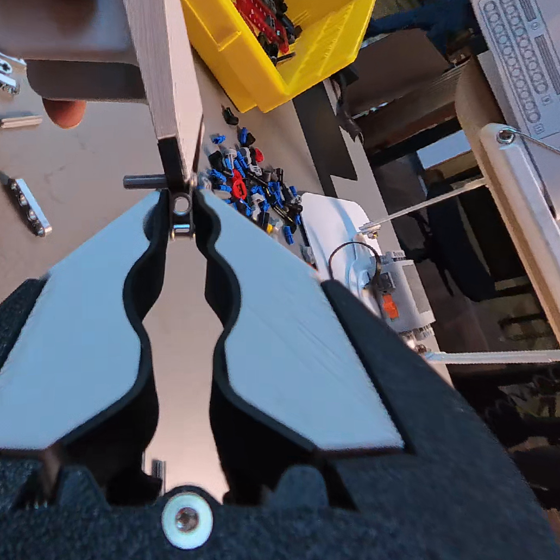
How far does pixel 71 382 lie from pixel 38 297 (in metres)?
0.03

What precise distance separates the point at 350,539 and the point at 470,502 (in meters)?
0.02

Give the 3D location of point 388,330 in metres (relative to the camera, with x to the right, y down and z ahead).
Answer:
(0.019, 0.009, 0.091)

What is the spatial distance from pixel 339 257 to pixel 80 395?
39.3 centimetres

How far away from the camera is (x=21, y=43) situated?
11.0 centimetres

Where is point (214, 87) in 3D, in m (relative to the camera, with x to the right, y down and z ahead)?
(-0.058, -0.167, 0.359)

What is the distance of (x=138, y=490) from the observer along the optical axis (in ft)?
0.66

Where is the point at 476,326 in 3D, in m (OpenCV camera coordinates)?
(1.416, 0.322, 3.776)

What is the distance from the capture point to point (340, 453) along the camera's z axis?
2.73 inches

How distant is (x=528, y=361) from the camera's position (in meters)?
0.41

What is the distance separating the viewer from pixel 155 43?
0.365 ft

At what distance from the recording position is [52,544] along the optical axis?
0.05m

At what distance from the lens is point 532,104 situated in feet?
1.09

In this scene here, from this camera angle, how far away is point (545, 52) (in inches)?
12.70

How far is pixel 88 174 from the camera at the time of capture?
0.22 meters
